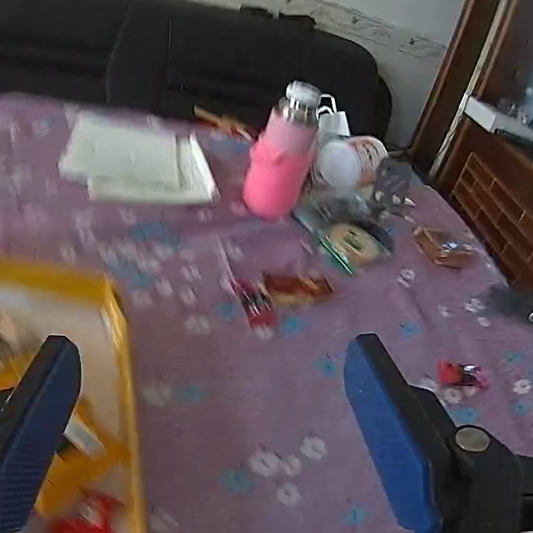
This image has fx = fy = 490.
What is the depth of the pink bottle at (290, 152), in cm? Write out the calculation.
Physical size: about 8.2 cm
Edge pixels: (257, 139), (313, 161)
Size in pixels = sqrt((313 - 257)^2 + (161 - 139)^2) = 60 px
Distance = focal length * physical size / size in pixels = 490 * 8.2 / 60 = 67.0 cm
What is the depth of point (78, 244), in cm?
52.1
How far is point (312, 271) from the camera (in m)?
0.598
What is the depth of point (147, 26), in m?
1.558
